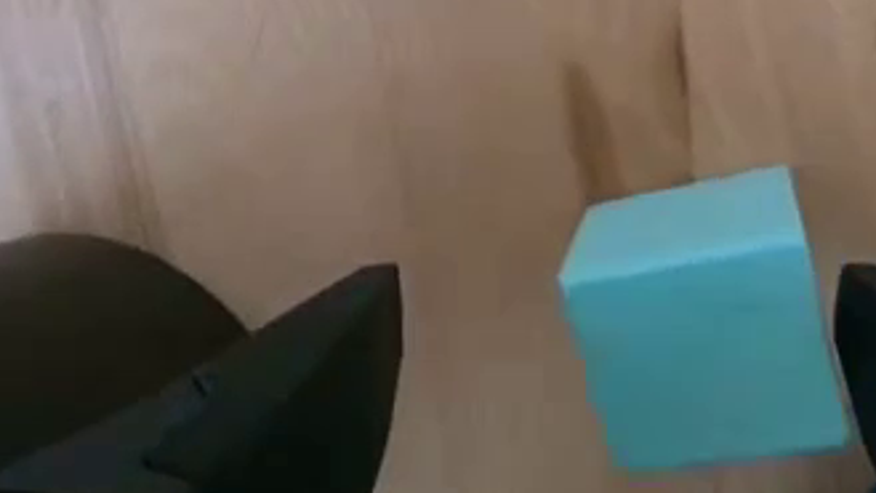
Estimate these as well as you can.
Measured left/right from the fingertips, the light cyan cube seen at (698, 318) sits 0.8 cm to the right.
